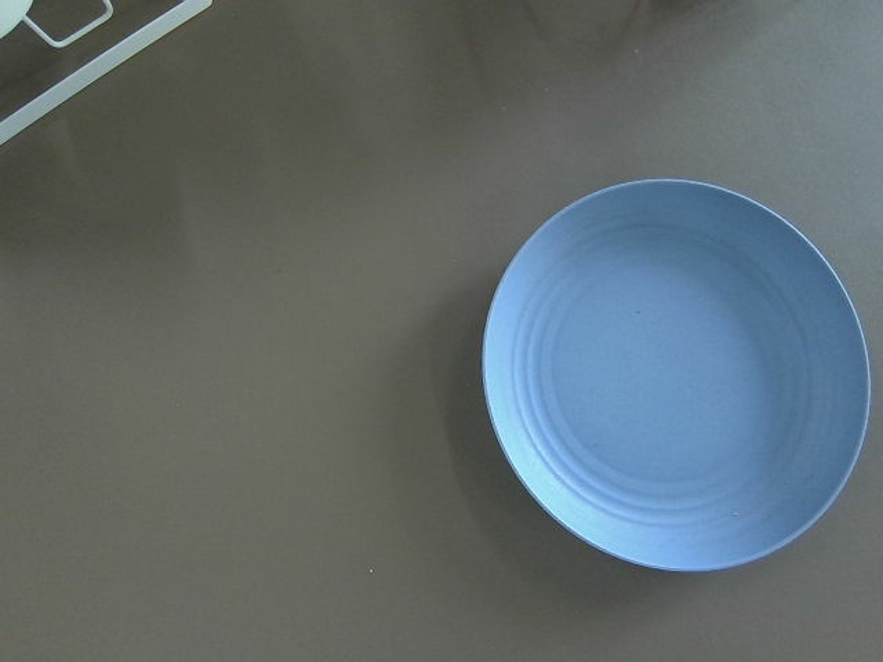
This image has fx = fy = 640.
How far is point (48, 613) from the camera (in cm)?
35.7
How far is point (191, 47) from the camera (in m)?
0.421
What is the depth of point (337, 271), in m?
0.398
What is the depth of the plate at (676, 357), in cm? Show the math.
Physical size ≈ 22.5 cm
Edge pixels: (676, 179), (676, 570)
Apparent size = 570 - 179 = 391 px
Depth = focal length × physical size / apparent size = 640 × 22.5 / 391 = 36.8 cm
